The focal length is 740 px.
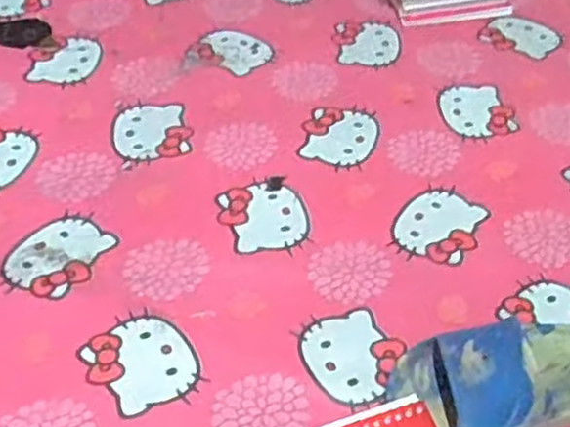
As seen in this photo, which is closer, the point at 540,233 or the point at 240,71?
the point at 540,233

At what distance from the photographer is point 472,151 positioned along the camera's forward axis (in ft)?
2.285

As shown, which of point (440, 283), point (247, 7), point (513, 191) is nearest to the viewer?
point (440, 283)

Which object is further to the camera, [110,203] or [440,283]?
[110,203]

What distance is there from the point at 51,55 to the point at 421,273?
0.463 m

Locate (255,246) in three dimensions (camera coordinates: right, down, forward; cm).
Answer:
(-2.4, 2.8, 62.3)

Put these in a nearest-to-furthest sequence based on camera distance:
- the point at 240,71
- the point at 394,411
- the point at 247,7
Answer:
the point at 394,411 < the point at 240,71 < the point at 247,7

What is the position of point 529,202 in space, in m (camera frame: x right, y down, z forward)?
(0.218, -0.010, 0.651)

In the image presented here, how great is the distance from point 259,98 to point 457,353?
360 millimetres

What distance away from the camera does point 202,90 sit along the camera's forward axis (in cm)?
76.5

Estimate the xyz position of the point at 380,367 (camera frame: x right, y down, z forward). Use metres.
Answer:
(0.070, 0.114, 0.539)

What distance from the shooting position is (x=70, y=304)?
590 mm

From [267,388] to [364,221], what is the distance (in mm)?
181

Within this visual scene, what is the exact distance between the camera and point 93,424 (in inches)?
20.55

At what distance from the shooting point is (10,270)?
2.016 feet

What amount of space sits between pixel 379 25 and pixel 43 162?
38.8 cm

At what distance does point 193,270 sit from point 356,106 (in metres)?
0.249

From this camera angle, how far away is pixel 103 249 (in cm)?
62.7

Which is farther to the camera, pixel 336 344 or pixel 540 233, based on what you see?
pixel 540 233

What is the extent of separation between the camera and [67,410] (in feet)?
1.734

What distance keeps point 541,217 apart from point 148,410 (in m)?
0.365

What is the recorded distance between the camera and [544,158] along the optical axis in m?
0.687

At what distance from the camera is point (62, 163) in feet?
2.286
